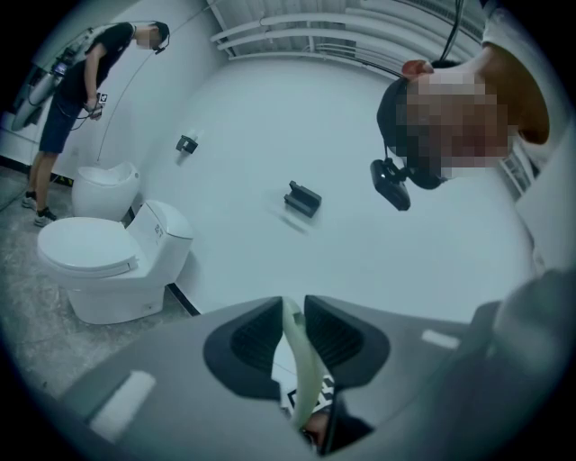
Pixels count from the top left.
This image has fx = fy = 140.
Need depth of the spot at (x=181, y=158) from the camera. 0.951 metres
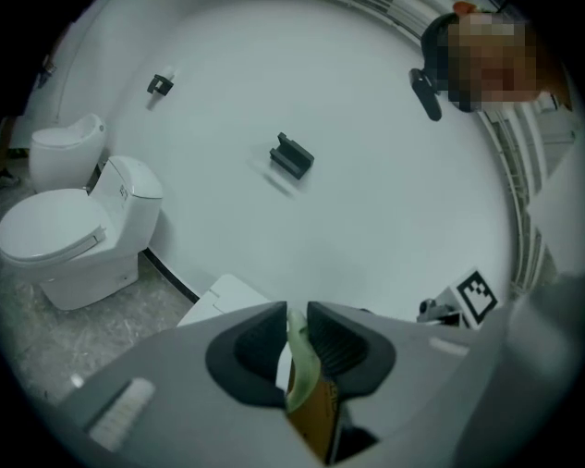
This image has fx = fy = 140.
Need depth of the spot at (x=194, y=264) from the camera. 0.738 metres
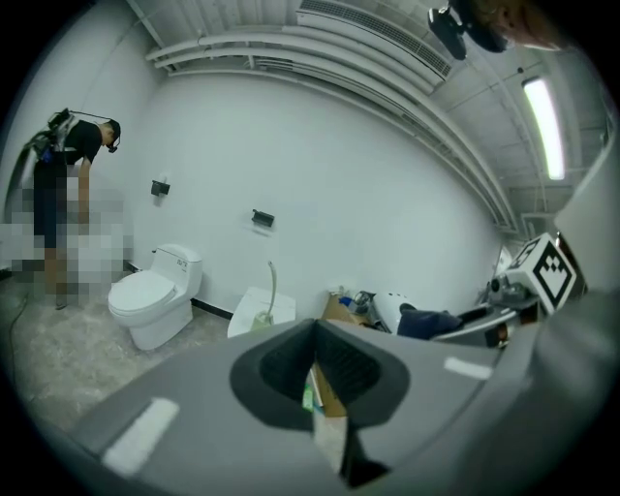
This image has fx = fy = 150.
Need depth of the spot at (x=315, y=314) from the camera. 1.420 metres
